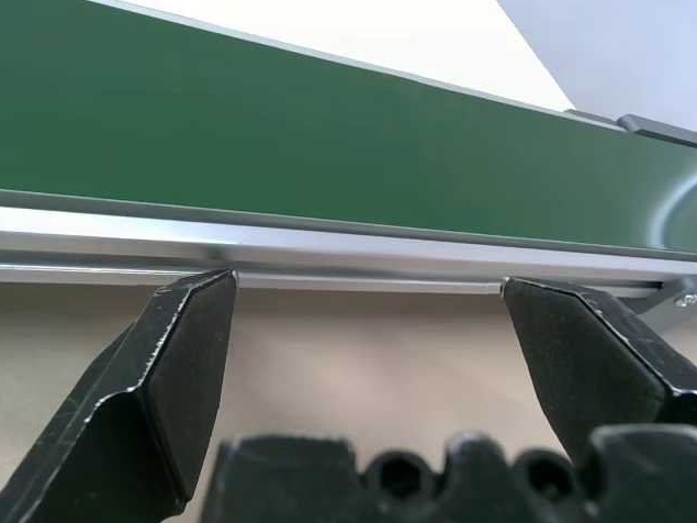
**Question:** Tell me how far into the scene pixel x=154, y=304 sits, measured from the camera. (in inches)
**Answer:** 2.8

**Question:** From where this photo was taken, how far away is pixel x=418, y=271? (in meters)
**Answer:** 0.117

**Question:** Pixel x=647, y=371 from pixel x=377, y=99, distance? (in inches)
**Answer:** 4.6

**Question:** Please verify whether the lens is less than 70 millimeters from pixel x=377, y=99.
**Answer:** No

